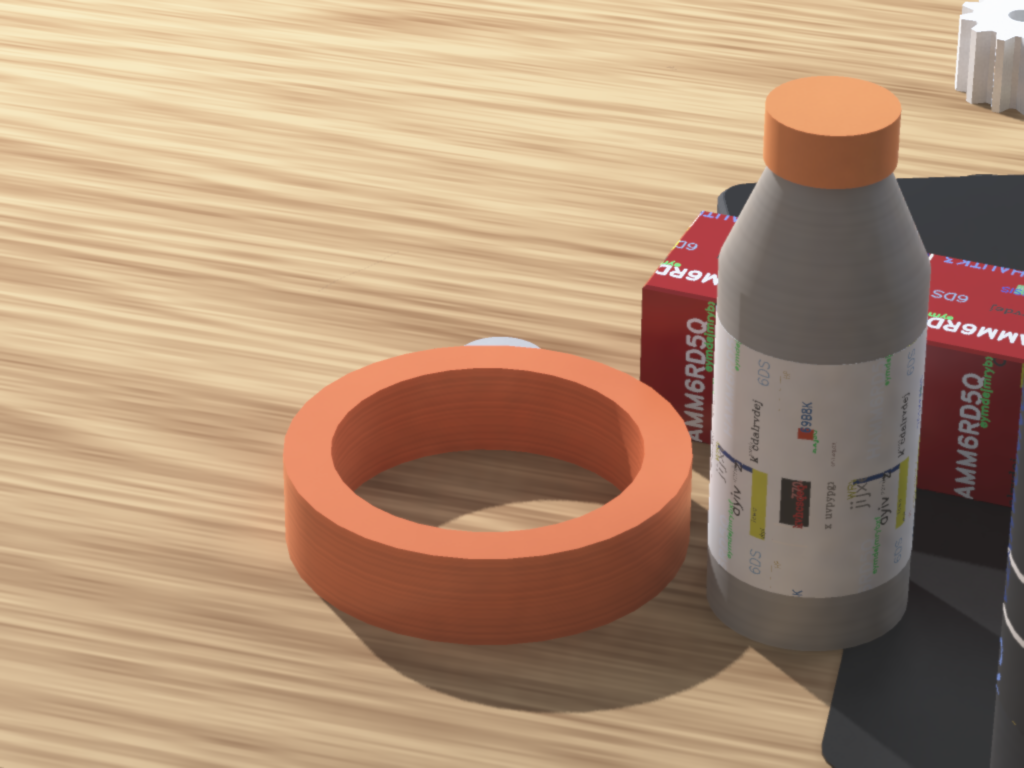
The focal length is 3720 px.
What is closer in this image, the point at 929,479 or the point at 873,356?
the point at 873,356

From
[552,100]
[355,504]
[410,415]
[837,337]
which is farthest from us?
[552,100]

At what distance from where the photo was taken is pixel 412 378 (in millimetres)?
927

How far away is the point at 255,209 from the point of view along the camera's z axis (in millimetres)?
1055

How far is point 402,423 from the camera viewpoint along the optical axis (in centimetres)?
93.2

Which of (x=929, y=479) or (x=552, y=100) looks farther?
(x=552, y=100)

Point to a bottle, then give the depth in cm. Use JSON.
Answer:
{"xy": [818, 378], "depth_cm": 82.8}

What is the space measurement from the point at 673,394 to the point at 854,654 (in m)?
0.10

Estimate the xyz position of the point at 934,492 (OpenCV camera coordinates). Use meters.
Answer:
(0.105, 0.027, 0.926)

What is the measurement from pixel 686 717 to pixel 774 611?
0.04m

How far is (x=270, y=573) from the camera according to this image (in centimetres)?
89.4

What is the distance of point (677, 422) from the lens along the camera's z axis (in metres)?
0.91

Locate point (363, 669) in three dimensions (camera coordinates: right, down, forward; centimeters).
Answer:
(-3.4, 6.6, 86.0)

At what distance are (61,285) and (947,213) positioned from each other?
0.808ft

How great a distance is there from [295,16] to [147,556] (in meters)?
0.31

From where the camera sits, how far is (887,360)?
2.723ft

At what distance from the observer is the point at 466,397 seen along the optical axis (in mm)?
935

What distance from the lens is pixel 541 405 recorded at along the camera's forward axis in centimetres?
93.4
